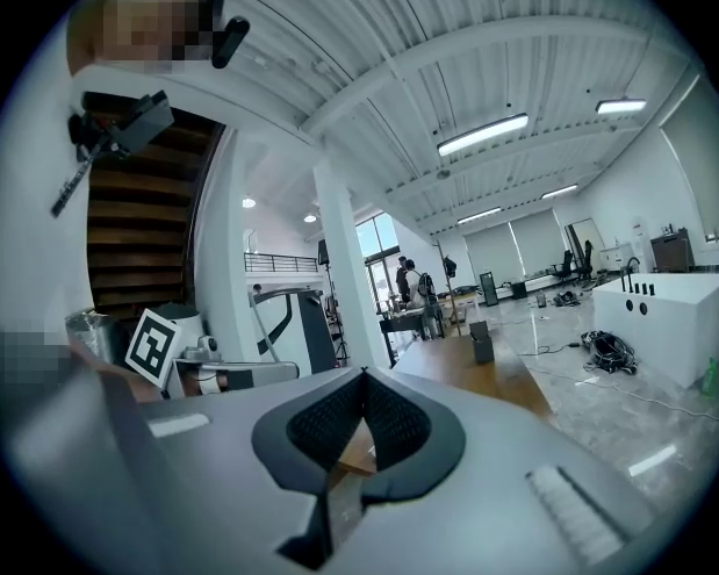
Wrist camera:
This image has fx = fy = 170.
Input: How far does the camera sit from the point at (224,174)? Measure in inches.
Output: 39.8
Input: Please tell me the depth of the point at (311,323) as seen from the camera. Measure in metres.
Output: 1.517
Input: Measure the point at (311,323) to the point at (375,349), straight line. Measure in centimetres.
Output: 59.7
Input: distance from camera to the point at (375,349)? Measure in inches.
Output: 55.4
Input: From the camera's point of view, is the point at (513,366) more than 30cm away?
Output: yes
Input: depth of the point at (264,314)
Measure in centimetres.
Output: 128.3
